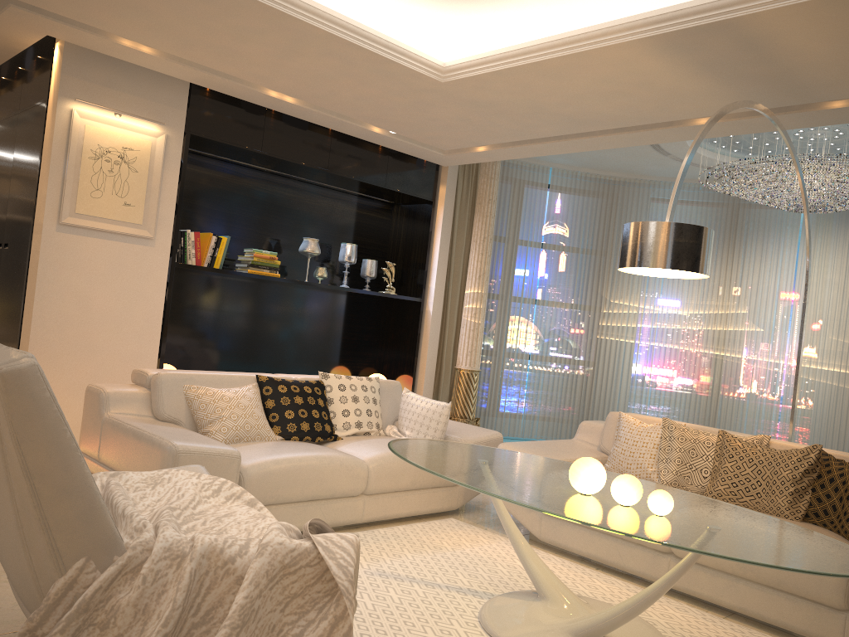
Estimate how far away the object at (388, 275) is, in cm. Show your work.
Opposite edges: (389, 261), (388, 293)
Actual span: about 29.7 cm
Span in pixels = sqrt((389 - 388)^2 + (293 - 261)^2) = 32 px
Focal length: about 740 px
Depth = focal length * actual span / span in pixels = 740 * 29.7 / 32 = 686.8 cm
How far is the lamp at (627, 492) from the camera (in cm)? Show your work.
Opposite edges: (610, 490), (643, 490)
Actual span: about 12.2 cm
Span in pixels = 643 - 610 = 33 px
Depth = focal length * actual span / span in pixels = 740 * 12.2 / 33 = 273.6 cm
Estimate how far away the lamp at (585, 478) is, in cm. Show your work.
Opposite edges: (568, 476), (606, 476)
Actual span: about 14.9 cm
Span in pixels = 606 - 568 = 38 px
Depth = focal length * actual span / span in pixels = 740 * 14.9 / 38 = 290.2 cm
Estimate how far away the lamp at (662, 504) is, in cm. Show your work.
Opposite edges: (660, 489), (660, 516)
Actual span: about 9.7 cm
Span in pixels = 516 - 489 = 27 px
Depth = focal length * actual span / span in pixels = 740 * 9.7 / 27 = 265.9 cm
